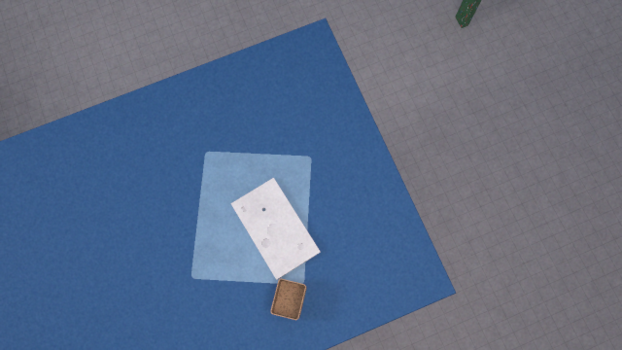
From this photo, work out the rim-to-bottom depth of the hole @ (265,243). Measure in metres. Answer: 0.008
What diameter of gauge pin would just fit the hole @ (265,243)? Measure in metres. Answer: 0.021
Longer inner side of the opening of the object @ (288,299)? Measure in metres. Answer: 0.071
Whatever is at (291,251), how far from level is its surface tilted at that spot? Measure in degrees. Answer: 0
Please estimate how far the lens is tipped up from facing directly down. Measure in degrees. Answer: 15
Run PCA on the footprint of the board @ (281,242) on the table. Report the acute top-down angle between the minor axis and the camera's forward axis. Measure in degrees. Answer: 58
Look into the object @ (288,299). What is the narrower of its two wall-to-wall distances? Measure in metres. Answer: 0.057
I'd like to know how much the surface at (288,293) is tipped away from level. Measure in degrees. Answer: 0
